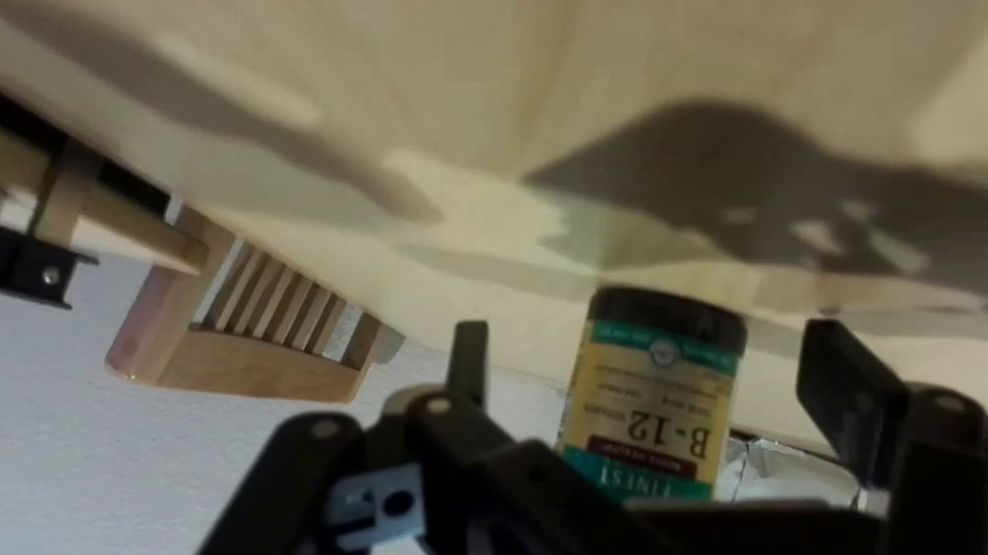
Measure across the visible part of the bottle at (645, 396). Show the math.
Actual size ~ 4.7 cm
Edges: (570, 380), (729, 415)
Size in pixels = sqrt((729 - 570)**2 + (415 - 380)**2) = 163 px
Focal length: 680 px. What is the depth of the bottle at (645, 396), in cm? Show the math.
Depth = focal length * actual size / size in pixels = 680 * 4.7 / 163 = 19.6 cm
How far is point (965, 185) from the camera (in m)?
0.092
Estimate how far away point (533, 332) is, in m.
0.374
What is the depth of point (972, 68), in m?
0.068
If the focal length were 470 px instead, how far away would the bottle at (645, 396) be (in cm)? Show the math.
Depth = focal length * actual size / size in pixels = 470 * 4.7 / 163 = 13.6 cm
